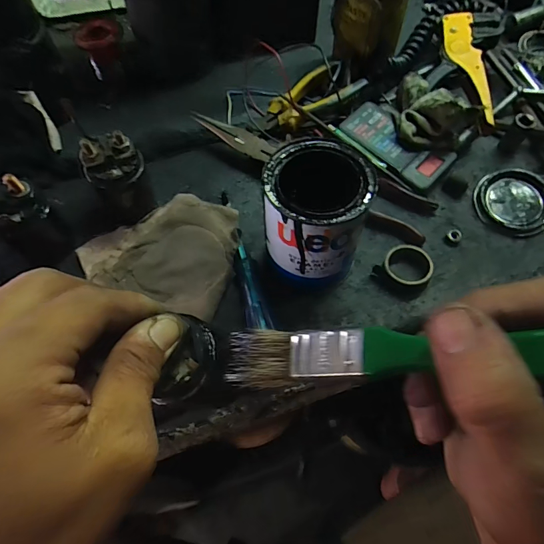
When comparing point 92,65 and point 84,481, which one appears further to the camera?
point 92,65

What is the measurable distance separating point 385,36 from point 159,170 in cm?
28.8

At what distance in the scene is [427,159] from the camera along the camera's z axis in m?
0.401

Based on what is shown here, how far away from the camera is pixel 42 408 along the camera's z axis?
0.378 feet

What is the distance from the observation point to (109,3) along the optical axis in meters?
0.513

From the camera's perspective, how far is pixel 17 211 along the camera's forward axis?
0.997 feet

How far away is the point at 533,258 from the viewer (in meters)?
0.361

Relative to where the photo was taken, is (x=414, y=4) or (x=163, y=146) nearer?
(x=163, y=146)

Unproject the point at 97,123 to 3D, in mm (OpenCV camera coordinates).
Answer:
(-192, -163, 433)

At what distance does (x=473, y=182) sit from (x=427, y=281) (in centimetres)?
15.0

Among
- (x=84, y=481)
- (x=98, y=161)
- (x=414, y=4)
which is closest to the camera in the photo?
(x=84, y=481)

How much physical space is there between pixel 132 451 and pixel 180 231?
24.7 centimetres

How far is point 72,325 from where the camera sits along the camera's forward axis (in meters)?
0.135

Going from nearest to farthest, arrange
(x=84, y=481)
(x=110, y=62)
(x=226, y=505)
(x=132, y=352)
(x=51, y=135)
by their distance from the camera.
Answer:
(x=84, y=481) < (x=132, y=352) < (x=51, y=135) < (x=110, y=62) < (x=226, y=505)

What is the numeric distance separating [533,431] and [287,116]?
1.259ft

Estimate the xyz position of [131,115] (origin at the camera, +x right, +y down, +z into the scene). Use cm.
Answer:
(-16.1, -18.0, 45.2)

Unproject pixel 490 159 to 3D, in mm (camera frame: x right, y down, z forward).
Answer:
(250, -128, 432)

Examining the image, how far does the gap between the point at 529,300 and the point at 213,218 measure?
0.900ft

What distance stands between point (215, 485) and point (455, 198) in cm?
85.3

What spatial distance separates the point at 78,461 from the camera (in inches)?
4.68

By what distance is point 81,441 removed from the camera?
0.125 meters

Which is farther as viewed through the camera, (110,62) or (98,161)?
(110,62)

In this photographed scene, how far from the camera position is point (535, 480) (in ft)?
0.375
